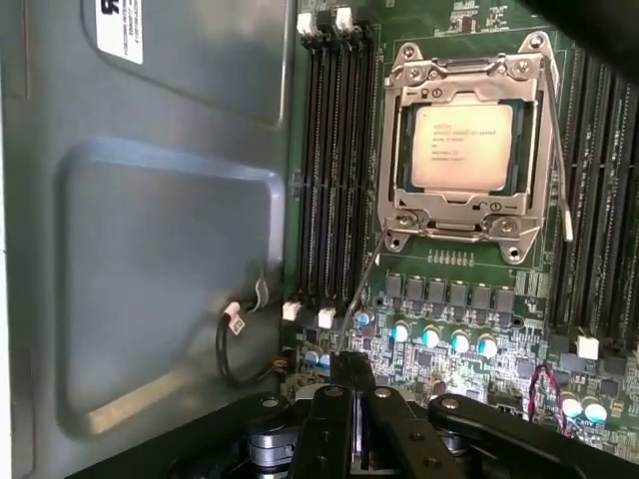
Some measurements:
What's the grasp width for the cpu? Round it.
4 cm
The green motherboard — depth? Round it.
19 cm
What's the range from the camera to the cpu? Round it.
18 cm
